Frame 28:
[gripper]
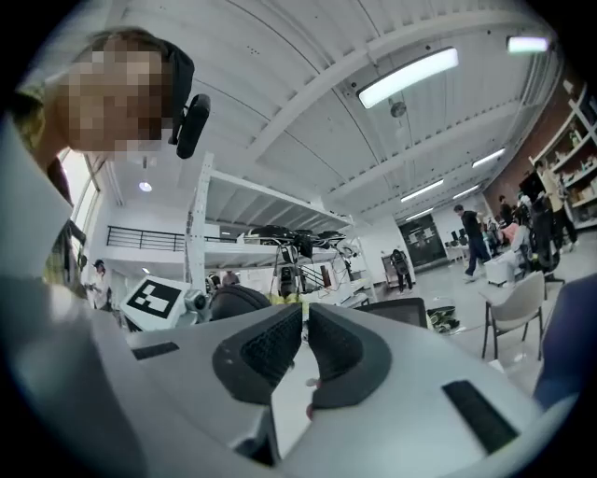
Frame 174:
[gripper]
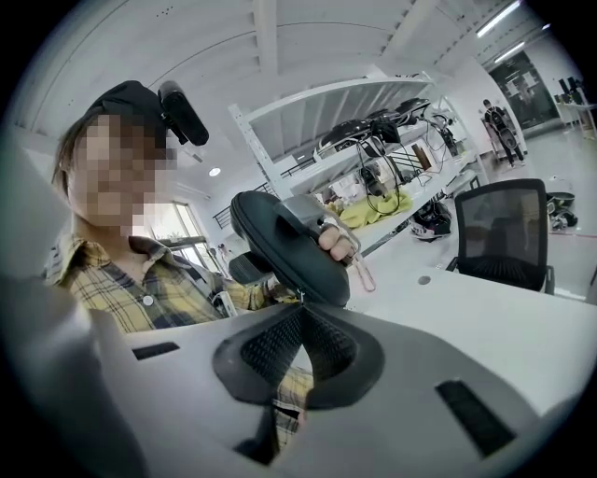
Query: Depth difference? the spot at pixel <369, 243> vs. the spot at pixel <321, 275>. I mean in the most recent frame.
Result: roughly 1.4 ft
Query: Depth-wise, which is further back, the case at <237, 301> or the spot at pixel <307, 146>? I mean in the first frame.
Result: the spot at pixel <307, 146>
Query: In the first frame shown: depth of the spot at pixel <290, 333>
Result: roughly 0.3 ft
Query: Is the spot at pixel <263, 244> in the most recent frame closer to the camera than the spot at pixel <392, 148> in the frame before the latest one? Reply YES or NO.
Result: YES
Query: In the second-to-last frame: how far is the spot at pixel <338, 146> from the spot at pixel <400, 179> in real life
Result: roughly 7.2 ft
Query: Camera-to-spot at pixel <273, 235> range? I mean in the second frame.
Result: roughly 0.4 ft
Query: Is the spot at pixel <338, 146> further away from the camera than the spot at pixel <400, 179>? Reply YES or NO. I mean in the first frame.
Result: NO
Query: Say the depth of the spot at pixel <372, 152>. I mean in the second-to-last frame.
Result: roughly 7.0 ft
